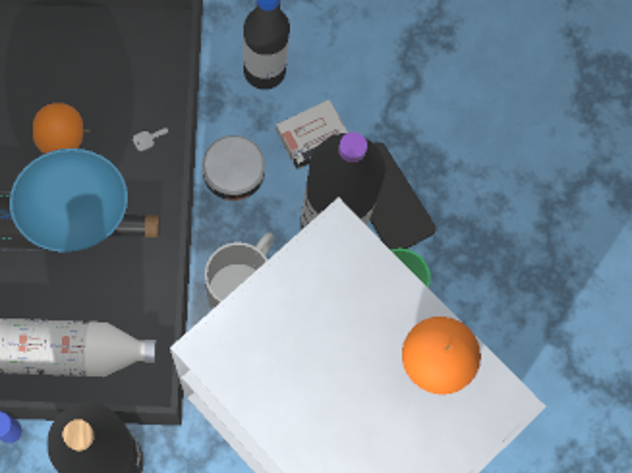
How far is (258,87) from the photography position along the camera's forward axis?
165.0cm

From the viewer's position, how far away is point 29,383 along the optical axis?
1517 millimetres

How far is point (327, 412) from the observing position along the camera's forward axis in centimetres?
119.6

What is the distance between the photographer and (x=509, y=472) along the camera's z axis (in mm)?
1530

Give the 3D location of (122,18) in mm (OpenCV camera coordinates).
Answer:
(-277, -313, 1668)

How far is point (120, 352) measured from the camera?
4.851 ft

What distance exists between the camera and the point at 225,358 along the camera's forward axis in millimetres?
1204

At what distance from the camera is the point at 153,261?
5.159 feet

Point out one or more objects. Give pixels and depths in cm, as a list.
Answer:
- can (232, 168): 158.1 cm
- bottle (343, 176): 134.0 cm

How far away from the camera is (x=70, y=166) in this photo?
4.811 ft

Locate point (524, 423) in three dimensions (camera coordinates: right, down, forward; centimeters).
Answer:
(20.6, 18.6, 120.5)

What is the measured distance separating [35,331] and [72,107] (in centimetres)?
34.0
